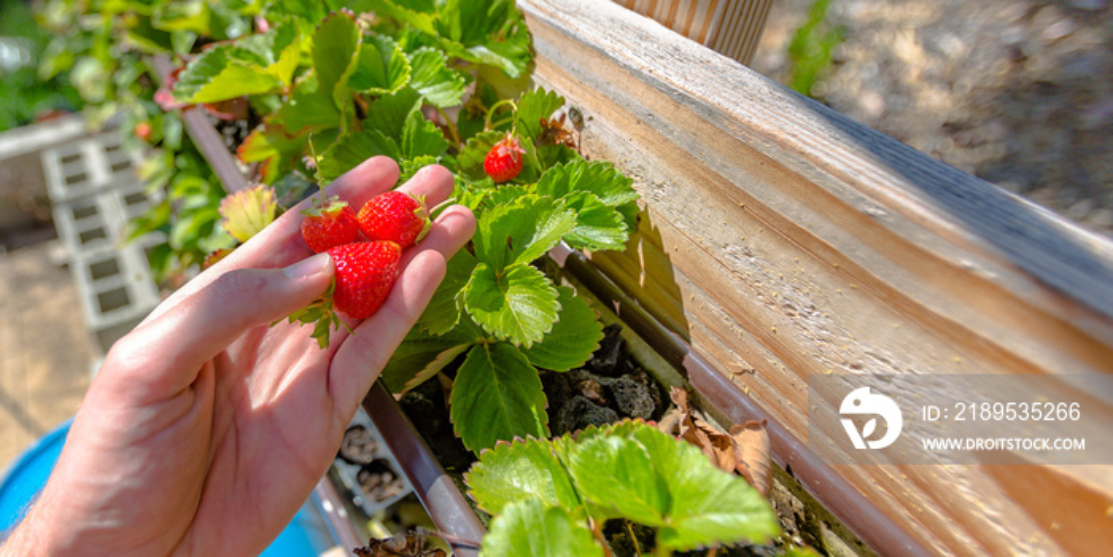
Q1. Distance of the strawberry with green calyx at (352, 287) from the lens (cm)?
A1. From where the picture was taken, the strawberry with green calyx at (352, 287) is about 26.2 cm away.

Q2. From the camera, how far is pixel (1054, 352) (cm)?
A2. In this image, the depth of pixel (1054, 352) is roughly 20.2 cm.

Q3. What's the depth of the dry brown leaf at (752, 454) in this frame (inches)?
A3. The dry brown leaf at (752, 454) lies at roughly 10.6 in from the camera.

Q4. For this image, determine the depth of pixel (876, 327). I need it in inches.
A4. Looking through the camera, pixel (876, 327) is about 9.7 in away.

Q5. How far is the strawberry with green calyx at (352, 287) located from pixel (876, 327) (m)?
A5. The strawberry with green calyx at (352, 287) and pixel (876, 327) are 0.179 m apart.

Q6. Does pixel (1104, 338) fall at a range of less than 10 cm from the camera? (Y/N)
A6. N

